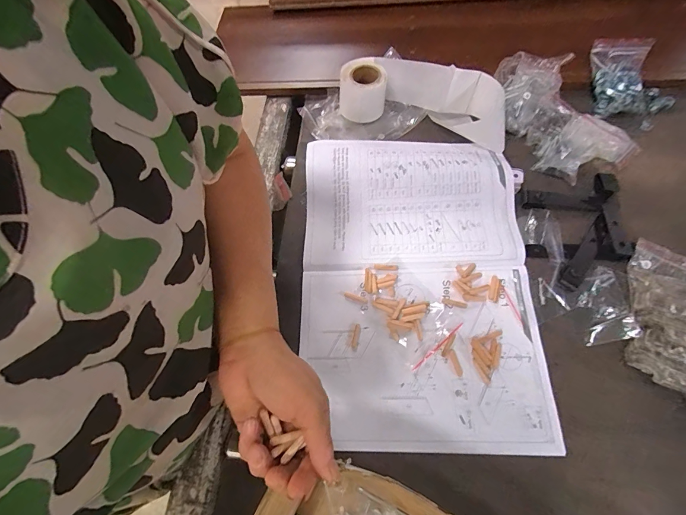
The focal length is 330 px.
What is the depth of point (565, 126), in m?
0.462
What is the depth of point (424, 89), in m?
0.471
